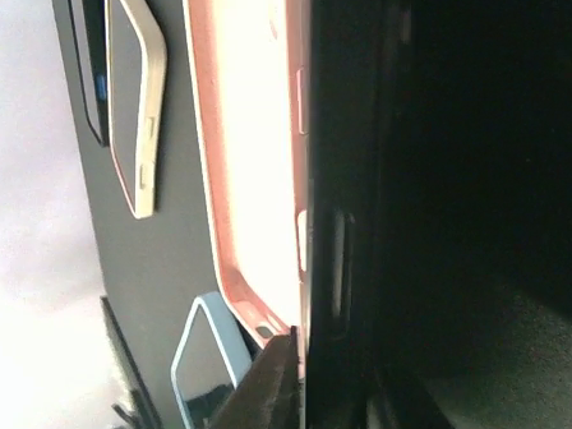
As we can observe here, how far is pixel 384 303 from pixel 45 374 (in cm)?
85.7

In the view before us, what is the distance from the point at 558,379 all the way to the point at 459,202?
38mm

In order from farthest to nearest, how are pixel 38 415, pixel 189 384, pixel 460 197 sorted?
pixel 38 415 → pixel 189 384 → pixel 460 197

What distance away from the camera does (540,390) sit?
3.78 inches

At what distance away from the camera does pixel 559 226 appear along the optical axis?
0.084 meters

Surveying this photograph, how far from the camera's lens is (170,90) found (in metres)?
0.256

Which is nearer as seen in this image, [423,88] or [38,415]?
[423,88]

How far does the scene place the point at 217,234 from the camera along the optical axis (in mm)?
213

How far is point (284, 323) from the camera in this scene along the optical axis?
189 millimetres

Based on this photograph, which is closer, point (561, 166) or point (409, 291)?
point (561, 166)

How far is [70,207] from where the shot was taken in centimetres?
74.8

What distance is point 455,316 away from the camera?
0.112m

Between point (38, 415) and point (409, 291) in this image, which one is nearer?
point (409, 291)

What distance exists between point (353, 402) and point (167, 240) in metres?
0.275

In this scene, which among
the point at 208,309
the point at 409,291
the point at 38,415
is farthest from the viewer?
the point at 38,415

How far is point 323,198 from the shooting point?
0.215ft

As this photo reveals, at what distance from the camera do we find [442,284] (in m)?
0.113

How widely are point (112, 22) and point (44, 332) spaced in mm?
667

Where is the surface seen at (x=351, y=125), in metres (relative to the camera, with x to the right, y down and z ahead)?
(0.008, -0.011, 0.062)

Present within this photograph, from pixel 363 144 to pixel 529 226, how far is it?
0.045 metres

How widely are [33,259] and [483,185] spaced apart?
78.0cm

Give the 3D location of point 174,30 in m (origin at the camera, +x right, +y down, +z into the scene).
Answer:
(-0.052, -0.086, 0.230)

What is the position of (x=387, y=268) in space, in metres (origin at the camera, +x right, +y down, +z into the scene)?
(0.026, 0.014, 0.130)
